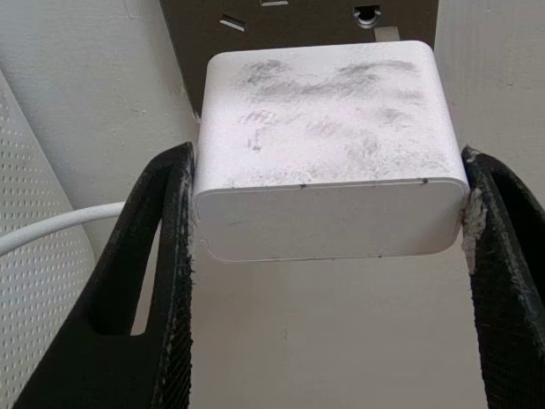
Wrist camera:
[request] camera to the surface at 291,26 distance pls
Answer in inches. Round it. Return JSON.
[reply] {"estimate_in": 7}
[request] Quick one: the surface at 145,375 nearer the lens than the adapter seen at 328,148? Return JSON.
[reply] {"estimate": true}
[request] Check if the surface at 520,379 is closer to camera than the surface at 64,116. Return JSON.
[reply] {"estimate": true}
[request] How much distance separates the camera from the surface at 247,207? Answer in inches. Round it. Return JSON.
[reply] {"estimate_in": 5}
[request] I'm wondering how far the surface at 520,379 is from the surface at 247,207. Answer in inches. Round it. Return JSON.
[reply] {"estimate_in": 2}
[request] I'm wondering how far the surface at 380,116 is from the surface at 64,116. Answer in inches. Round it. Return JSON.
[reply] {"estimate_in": 6}
